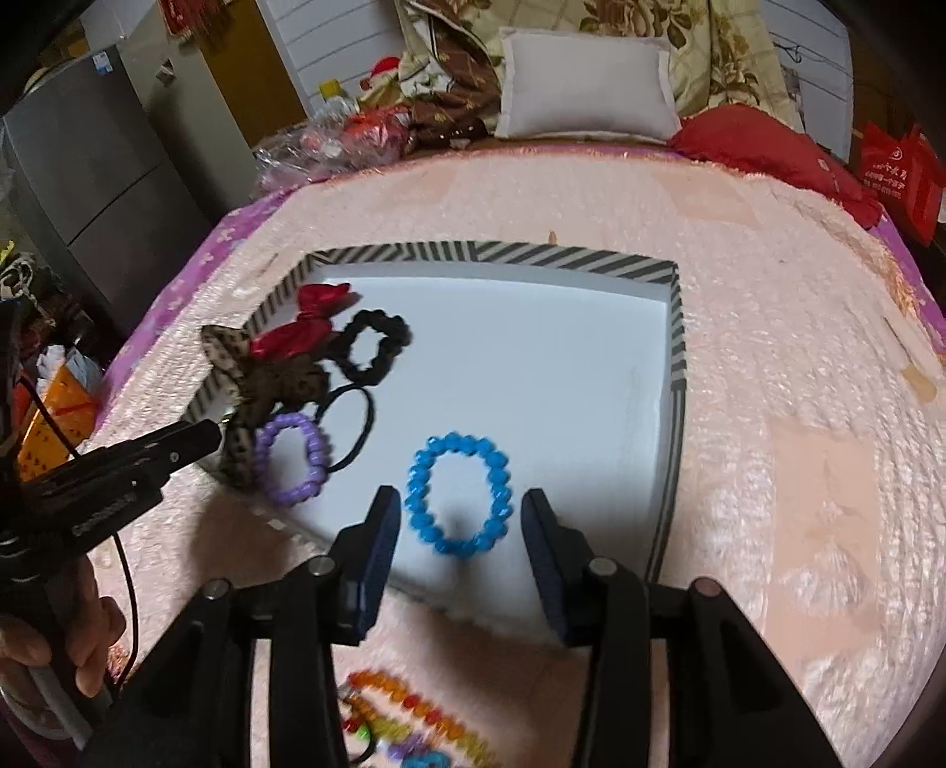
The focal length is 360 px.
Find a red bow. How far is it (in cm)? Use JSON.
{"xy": [320, 299], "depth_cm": 28.8}
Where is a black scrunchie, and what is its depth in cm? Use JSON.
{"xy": [395, 331], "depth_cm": 24.8}
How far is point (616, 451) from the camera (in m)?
0.171
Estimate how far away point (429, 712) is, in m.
0.119
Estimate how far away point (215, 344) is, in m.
0.237
